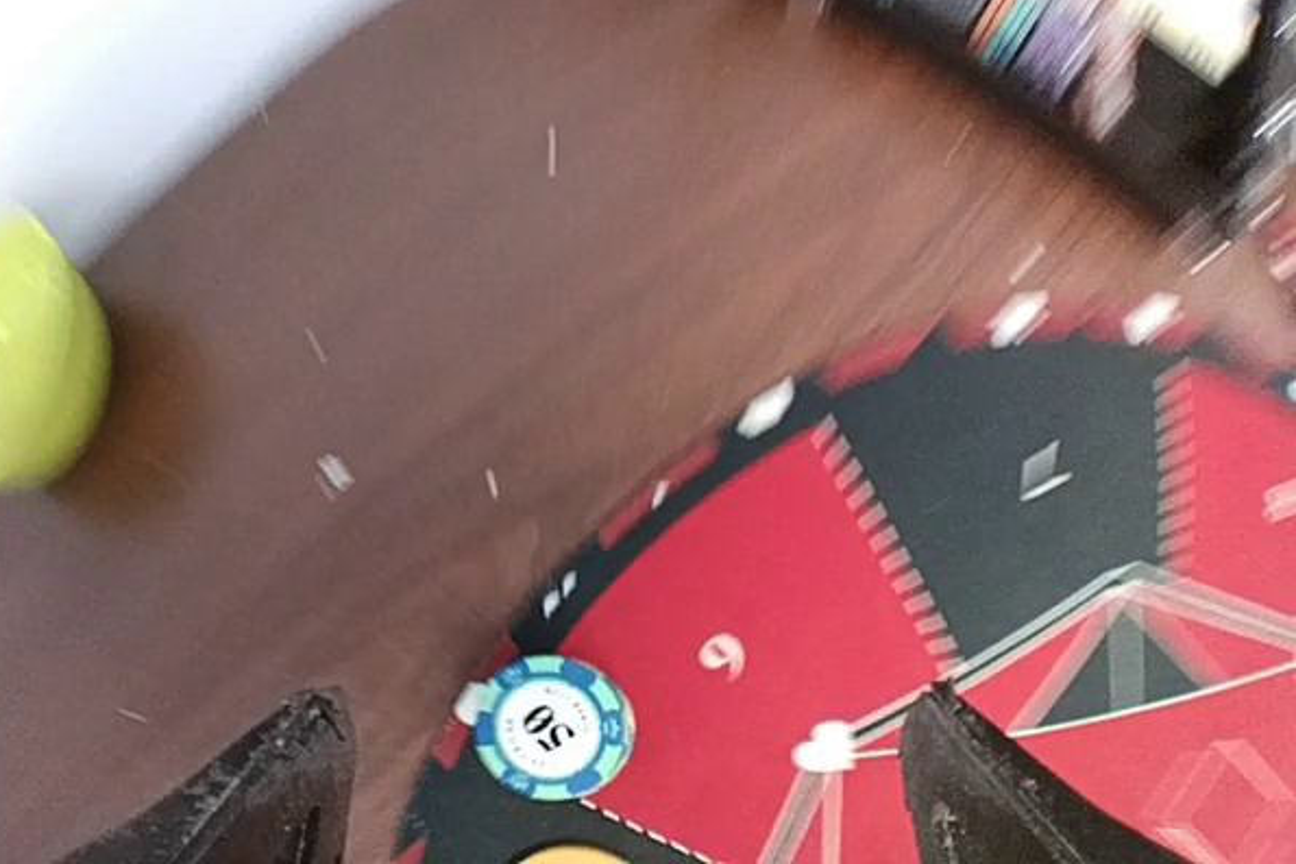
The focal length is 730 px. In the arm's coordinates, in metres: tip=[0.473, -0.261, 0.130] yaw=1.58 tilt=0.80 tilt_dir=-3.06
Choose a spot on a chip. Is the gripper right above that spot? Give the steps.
Chip: at (552, 725)
Spot straight below the gripper: (665, 682)
Offset right in the image ≈ -0.028 m
Offset up in the image ≈ -0.010 m
Image right, in the arm's axes = (cos(yaw), sin(yaw)) = (cos(1.58), sin(1.58)) = (-0.009, 1.000)
Image up, in the arm's axes = (-sin(yaw), cos(yaw)) = (-1.000, -0.009)
Move = offset right × image right + offset up × image up = -0.028 × (-0.009, 1.000) + (-0.010) × (-1.000, -0.009) = (0.010, -0.028) m
Target = tip + move = (0.473, -0.261) + (0.010, -0.028) = (0.483, -0.289) m
Length of the move = √(0.010² + (-0.028)²) = 0.030 m
Lined up (within 0.02 m)? 0.030 ≥ 0.02, so no
